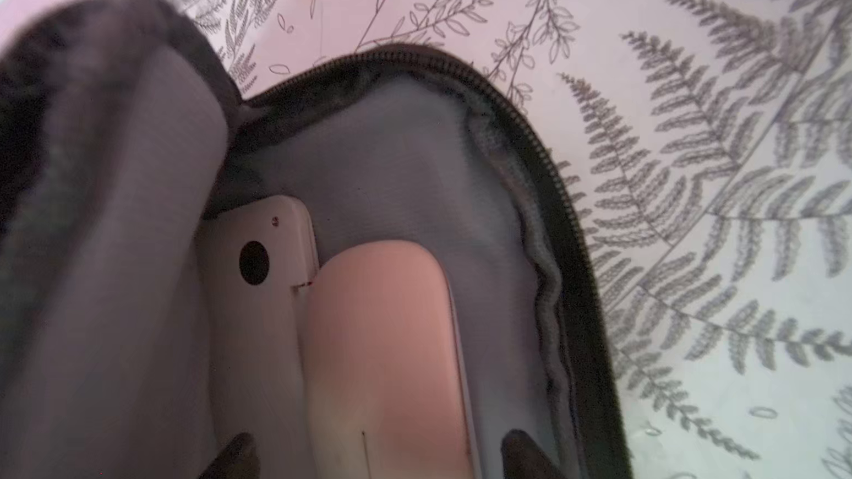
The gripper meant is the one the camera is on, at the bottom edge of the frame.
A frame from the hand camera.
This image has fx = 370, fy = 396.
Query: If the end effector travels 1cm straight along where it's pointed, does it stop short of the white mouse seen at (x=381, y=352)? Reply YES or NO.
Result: YES
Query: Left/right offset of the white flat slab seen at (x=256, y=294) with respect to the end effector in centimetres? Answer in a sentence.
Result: The off-center distance of the white flat slab seen at (x=256, y=294) from the gripper centerline is 4.8cm to the left.
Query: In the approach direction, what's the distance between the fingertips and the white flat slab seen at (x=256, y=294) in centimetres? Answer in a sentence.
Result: The gripper's remaining advance to be level with the white flat slab seen at (x=256, y=294) is 5.6cm.
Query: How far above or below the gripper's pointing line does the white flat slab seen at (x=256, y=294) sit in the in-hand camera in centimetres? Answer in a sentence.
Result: To bring the jaws onto the white flat slab seen at (x=256, y=294) vertically in the wrist view, the gripper should travel 1.1cm up.
